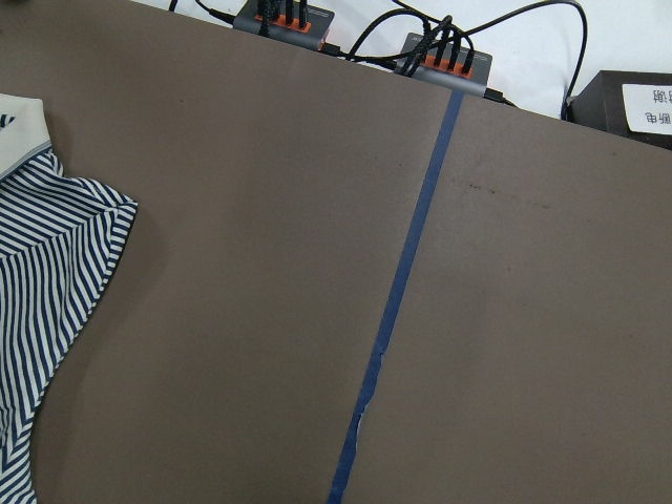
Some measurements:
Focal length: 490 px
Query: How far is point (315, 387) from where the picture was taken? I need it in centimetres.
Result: 34.7
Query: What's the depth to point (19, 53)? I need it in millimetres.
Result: 411
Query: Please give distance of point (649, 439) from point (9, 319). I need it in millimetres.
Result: 467
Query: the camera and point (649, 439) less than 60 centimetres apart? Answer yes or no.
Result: yes
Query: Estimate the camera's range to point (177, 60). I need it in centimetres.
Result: 41.0
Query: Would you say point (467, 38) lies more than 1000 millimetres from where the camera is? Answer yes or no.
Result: no
